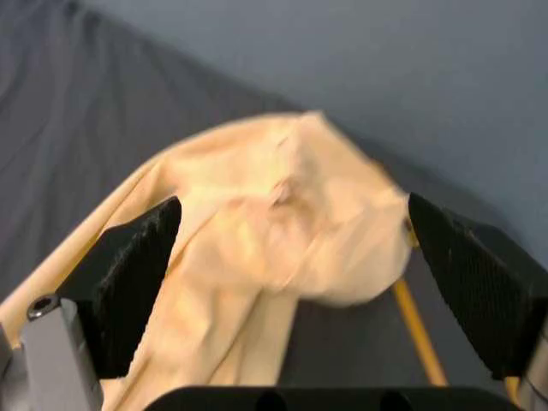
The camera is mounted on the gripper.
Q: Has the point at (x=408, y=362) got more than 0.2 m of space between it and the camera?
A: Yep.
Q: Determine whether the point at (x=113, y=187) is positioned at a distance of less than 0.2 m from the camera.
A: Nope.
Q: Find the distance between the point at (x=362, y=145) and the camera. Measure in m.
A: 0.508 m, roughly.
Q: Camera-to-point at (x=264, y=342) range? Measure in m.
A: It's roughly 0.309 m from the lens.
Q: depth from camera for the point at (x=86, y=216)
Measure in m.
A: I'd say 0.352 m.
